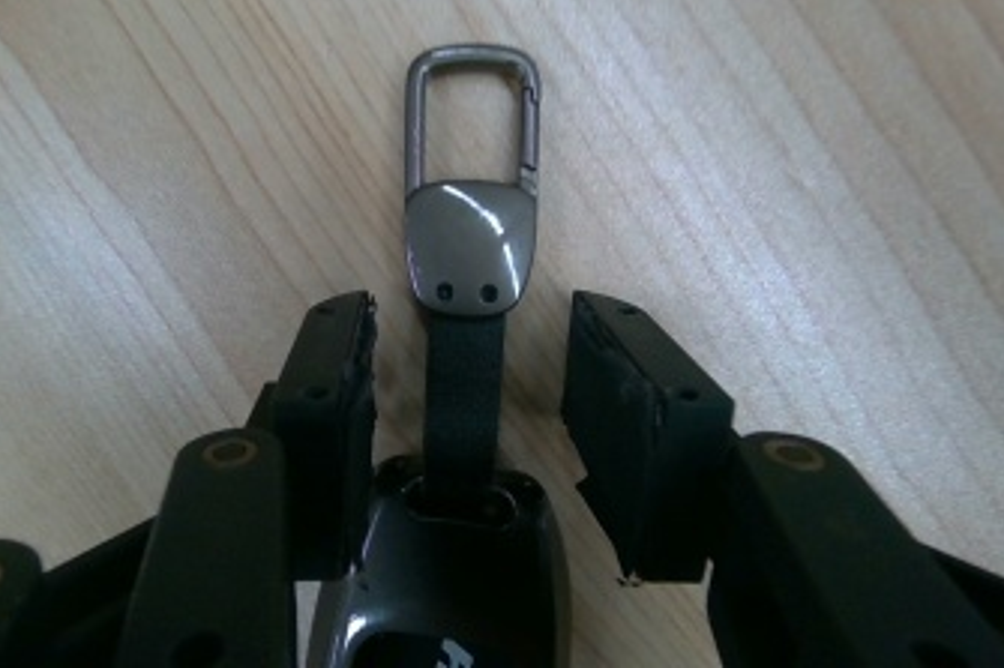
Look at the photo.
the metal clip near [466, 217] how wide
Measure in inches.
0.8

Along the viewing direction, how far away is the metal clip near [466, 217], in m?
0.100

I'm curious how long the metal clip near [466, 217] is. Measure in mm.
42

